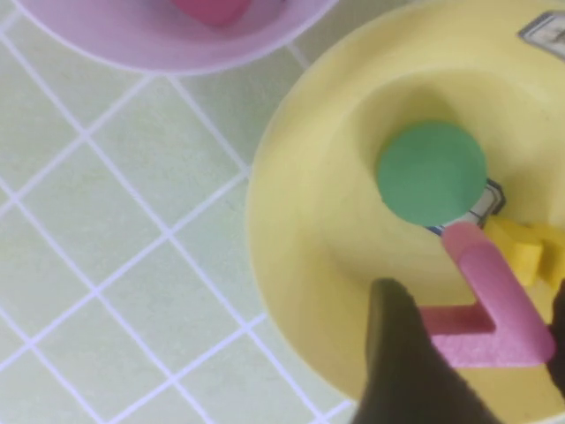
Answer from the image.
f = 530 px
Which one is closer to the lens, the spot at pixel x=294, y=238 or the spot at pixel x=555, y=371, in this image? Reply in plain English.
Between the spot at pixel x=555, y=371 and the spot at pixel x=294, y=238, the nearer to the camera turns out to be the spot at pixel x=555, y=371.

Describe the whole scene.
A yellow bowl sits on a pale tiled surface, holding a round green object, some small yellow pieces and a metallic item like a nut. Dark gripper fingers are at the lower right, by a pink object over the bowl. Part of a second, pinkish bowl with a pink item inside shows at the top.

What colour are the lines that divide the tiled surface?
The lines between the tiles are white.

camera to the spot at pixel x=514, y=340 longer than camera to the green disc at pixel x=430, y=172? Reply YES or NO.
NO.

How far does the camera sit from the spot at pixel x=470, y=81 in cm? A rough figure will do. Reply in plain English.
In this image, the depth of the spot at pixel x=470, y=81 is roughly 18 centimeters.

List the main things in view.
Two bowls, a green round object, pink objects, yellow pieces, metallic pieces, dark gripper fingers, tiled surface.

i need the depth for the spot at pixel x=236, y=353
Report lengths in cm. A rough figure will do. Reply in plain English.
Along the camera's viewing axis, the spot at pixel x=236, y=353 is 22 centimeters out.

